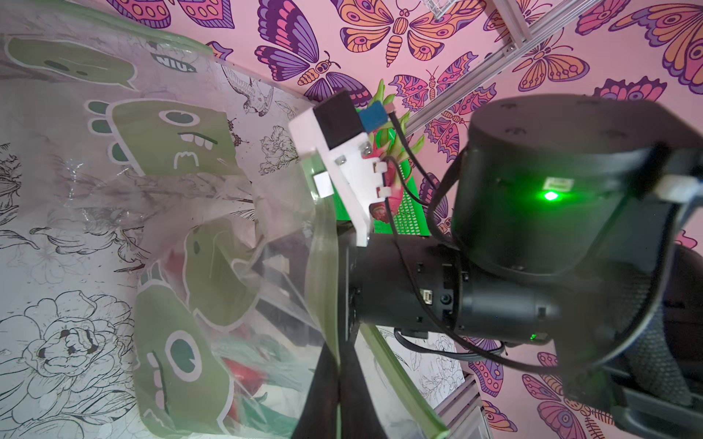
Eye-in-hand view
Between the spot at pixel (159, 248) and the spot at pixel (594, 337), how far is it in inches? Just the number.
16.1
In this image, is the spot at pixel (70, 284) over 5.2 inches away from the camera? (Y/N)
Y
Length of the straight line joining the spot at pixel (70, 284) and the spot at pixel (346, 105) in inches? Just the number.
13.3
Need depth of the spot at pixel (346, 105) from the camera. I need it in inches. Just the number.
6.0
